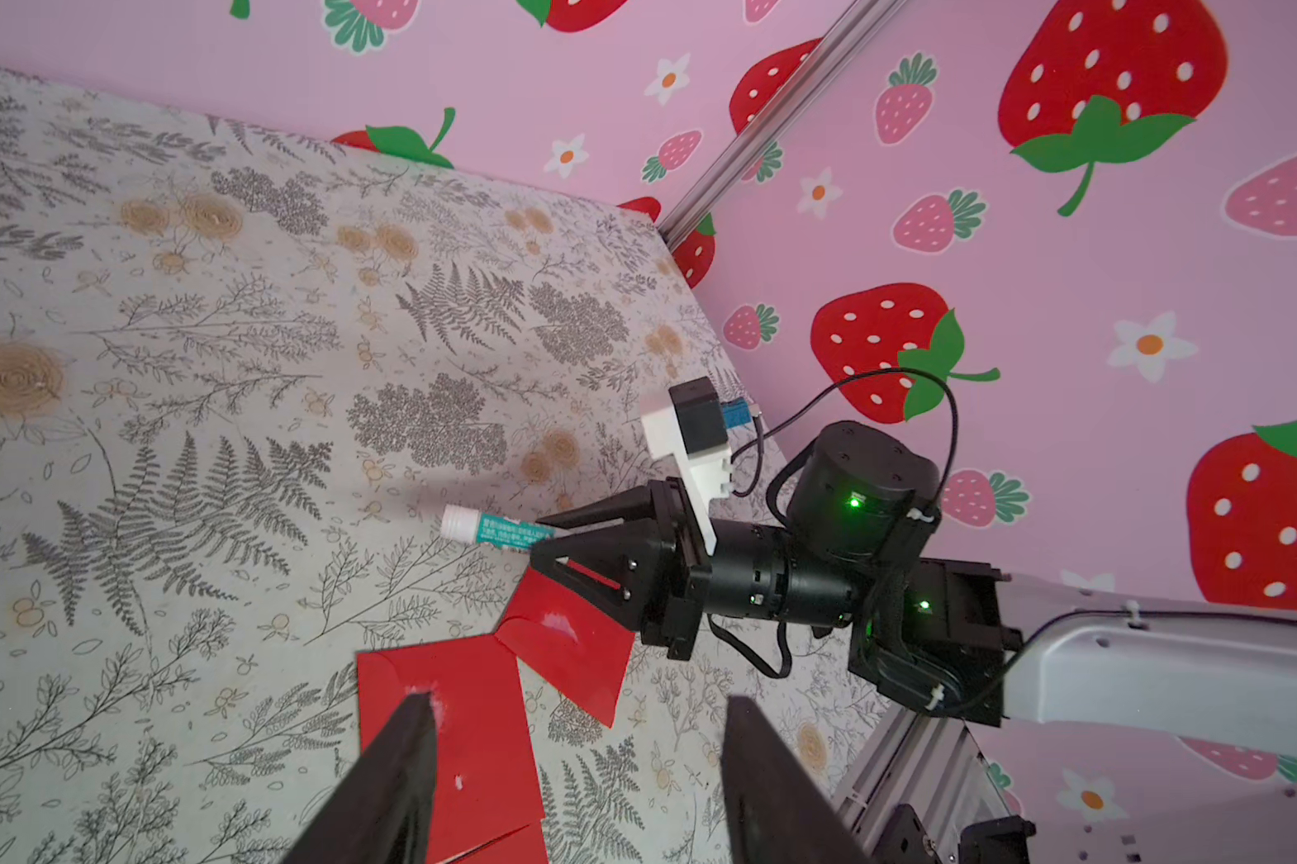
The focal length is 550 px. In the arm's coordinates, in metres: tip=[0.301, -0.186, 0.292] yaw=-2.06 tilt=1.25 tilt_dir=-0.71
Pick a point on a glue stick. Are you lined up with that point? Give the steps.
Glue stick: pixel (473, 528)
Where the gripper would land if lowered straight down: (283, 844)
Error right in the image: about 0.046 m
Error up in the image: about 0.140 m
Image right, in the arm's axes = (cos(yaw), sin(yaw)) = (cos(-2.06), sin(-2.06)) = (-0.470, -0.883)
Image up, in the arm's axes = (-sin(yaw), cos(yaw)) = (0.883, -0.470)
Move = error right * image right + error up * image up = 0.046 * (-0.470, -0.883) + 0.140 * (0.883, -0.470) = (0.102, -0.106) m
New position = tip + move = (0.301, -0.186) + (0.102, -0.106) = (0.403, -0.292) m
Length of the move = sqrt(0.102^2 + (-0.106)^2) = 0.147 m
Lined up (within 0.02 m)? 0.147 >= 0.02, so no
